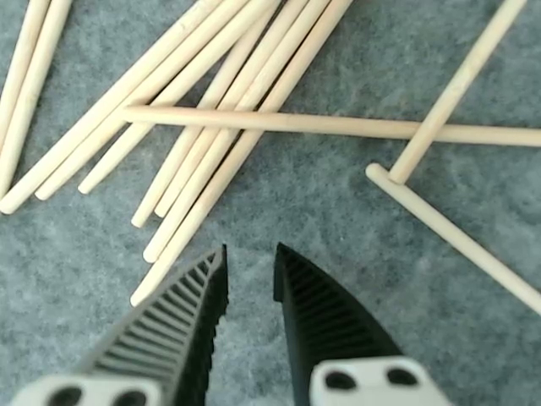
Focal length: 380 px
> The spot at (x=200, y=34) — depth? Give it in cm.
12.2
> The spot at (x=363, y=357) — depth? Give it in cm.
8.4
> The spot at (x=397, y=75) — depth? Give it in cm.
12.4
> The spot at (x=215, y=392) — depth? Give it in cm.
14.7
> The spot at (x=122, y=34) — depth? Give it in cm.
13.0
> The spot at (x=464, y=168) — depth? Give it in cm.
12.6
